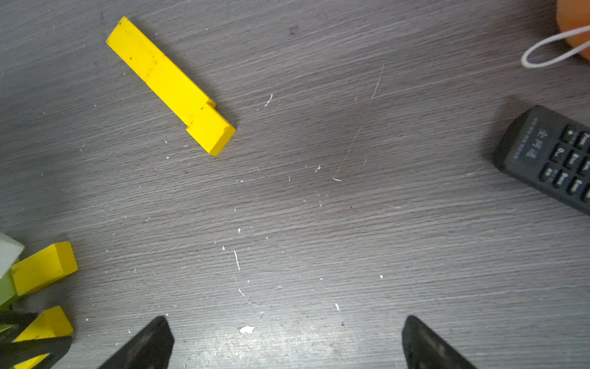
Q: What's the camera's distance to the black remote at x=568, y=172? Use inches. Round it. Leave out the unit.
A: 6
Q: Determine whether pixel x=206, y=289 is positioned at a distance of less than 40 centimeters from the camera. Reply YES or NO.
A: YES
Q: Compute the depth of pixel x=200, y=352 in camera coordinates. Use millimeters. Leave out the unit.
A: 211
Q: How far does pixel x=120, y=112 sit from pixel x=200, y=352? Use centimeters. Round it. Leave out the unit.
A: 23
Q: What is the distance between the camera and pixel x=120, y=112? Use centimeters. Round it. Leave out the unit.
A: 24
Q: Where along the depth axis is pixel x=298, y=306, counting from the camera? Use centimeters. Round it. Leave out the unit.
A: 20
